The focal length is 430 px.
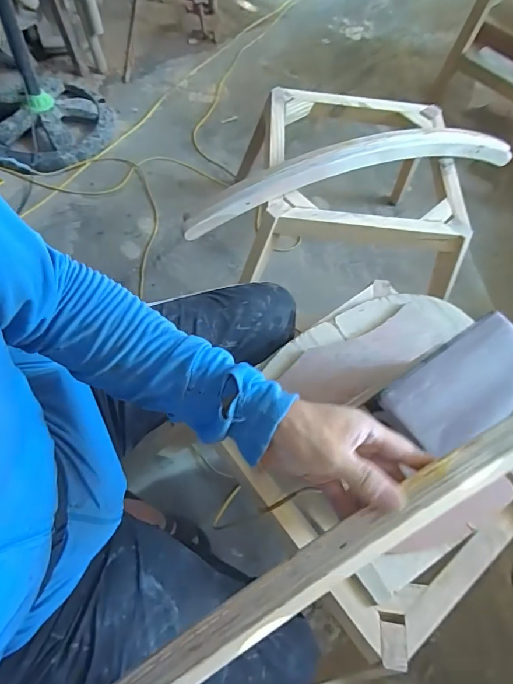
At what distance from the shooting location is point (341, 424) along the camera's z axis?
1.127ft

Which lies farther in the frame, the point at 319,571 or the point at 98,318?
the point at 98,318

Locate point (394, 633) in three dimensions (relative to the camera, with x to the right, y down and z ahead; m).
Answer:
(0.181, 0.383, 0.584)

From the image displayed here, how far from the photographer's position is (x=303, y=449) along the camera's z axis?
33.2 centimetres

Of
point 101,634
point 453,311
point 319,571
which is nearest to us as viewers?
point 319,571

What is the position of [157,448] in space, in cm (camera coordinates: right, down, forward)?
(-23.5, 25.0, 101.0)

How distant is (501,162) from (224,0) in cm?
153.5

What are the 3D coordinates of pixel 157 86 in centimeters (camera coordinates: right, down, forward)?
(-39.4, -101.8, 163.6)

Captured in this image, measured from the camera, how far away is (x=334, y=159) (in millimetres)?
892

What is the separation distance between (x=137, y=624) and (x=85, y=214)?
1.189 meters

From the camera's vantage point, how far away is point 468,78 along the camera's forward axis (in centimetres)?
171.9

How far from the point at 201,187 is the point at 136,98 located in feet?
1.747

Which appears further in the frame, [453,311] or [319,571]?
[453,311]

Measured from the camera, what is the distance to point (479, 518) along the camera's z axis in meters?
0.644

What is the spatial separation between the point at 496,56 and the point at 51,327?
2.006m

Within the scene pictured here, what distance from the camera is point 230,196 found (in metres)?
0.866

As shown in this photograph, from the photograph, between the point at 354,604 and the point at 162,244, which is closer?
the point at 354,604

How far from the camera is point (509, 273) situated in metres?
1.451

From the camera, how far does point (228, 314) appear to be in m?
0.601

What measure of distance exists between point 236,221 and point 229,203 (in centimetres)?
43.6

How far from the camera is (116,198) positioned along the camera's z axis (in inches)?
52.55

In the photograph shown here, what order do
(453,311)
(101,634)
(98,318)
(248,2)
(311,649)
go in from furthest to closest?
1. (248,2)
2. (453,311)
3. (311,649)
4. (101,634)
5. (98,318)

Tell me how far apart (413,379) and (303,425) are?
247mm
